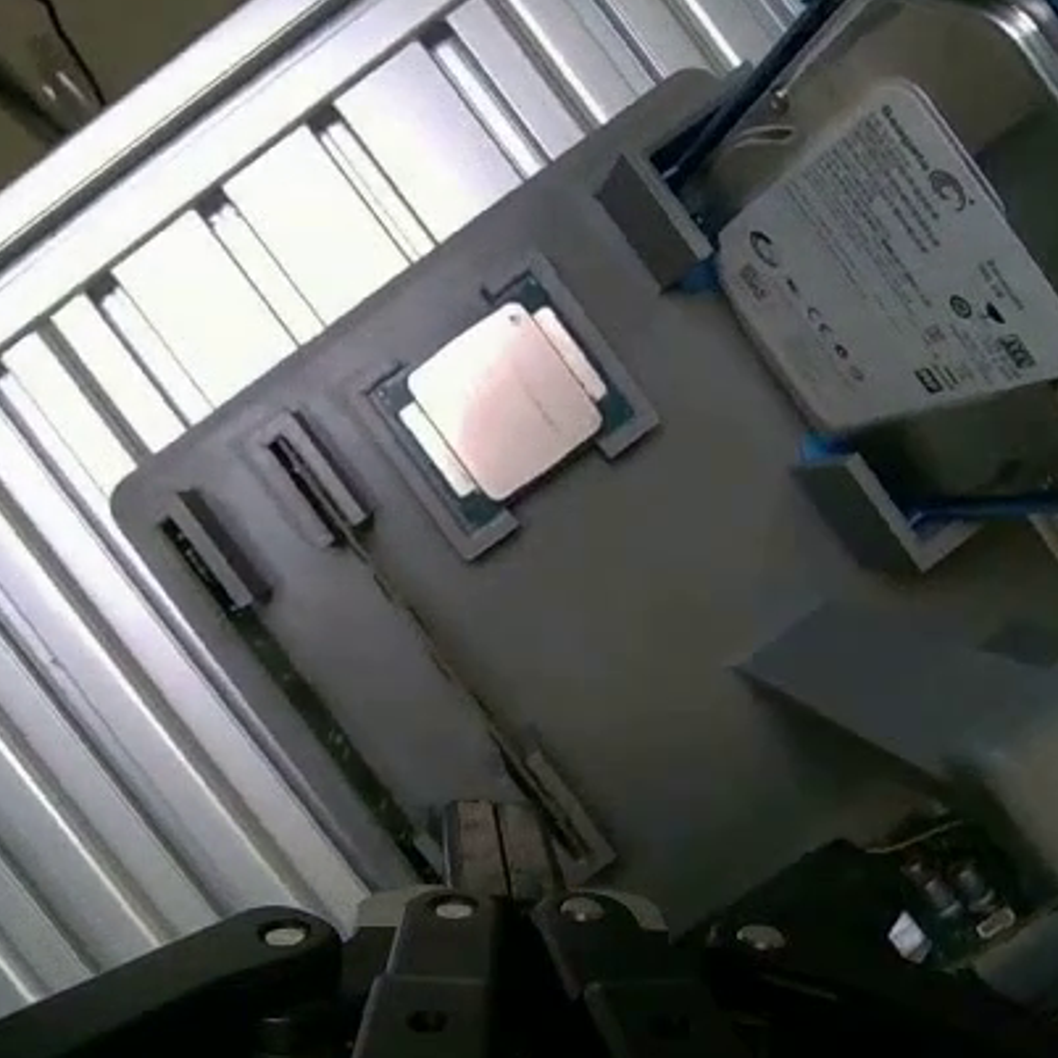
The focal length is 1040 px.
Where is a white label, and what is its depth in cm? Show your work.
Pixel: (880, 275)
Edges: (802, 161), (971, 402)
Size in pixels = sqrt((971 - 802)**2 + (402 - 161)**2) = 294 px
Actual size ~ 5.9 cm
Depth = focal length * actual size / size in pixels = 1040 * 5.9 / 294 = 20.9 cm
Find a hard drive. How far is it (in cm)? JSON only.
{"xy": [975, 275], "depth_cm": 18.1}
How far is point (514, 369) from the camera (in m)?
0.273
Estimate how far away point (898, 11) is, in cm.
15.8
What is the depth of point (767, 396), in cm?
28.7
